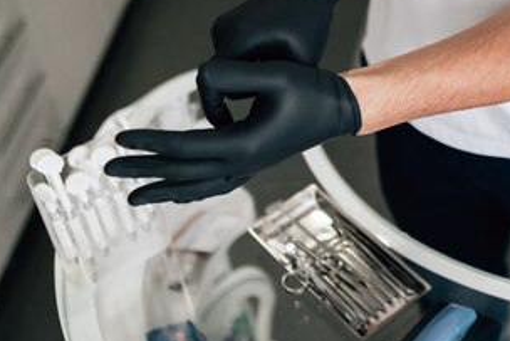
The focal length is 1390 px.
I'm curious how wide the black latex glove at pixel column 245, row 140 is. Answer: 0.09 m
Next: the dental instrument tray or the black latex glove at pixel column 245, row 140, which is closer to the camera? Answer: The black latex glove
